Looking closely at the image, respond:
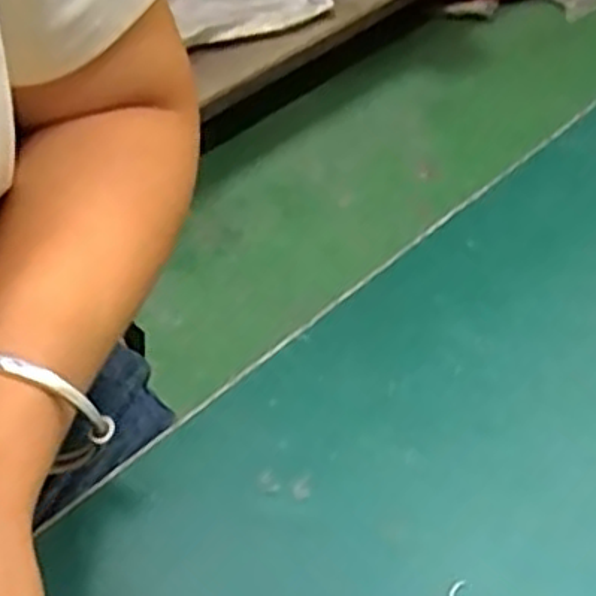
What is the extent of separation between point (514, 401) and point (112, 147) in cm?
17.8

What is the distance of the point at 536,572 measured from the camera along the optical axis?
307 mm

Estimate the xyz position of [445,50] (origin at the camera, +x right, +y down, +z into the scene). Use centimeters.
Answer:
(25.7, -43.2, 159.0)

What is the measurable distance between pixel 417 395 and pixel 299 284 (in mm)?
952

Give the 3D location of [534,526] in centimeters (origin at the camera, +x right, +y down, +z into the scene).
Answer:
(8.2, 7.9, 31.6)

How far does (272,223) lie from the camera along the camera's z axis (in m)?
1.352

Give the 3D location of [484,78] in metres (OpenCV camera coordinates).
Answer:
(0.316, -0.372, 1.549)

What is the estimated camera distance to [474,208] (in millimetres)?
403

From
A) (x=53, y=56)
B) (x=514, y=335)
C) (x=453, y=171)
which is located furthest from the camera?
(x=453, y=171)

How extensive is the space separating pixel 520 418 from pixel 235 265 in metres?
0.979

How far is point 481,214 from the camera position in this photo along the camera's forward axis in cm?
40.0

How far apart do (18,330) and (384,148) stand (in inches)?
47.92

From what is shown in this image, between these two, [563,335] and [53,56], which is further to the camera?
[563,335]

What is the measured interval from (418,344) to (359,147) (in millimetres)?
1127

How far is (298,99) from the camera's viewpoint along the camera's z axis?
1.522m

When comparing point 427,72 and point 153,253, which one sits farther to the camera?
point 427,72

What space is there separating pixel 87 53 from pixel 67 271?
7.4 cm

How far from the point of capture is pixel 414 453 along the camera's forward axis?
33.1 centimetres

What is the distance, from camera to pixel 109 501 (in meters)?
0.310

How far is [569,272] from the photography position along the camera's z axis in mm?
382

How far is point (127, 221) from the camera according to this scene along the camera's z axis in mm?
322

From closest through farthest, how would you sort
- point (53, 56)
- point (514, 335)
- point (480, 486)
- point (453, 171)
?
point (53, 56) < point (480, 486) < point (514, 335) < point (453, 171)

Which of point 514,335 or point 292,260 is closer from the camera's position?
point 514,335
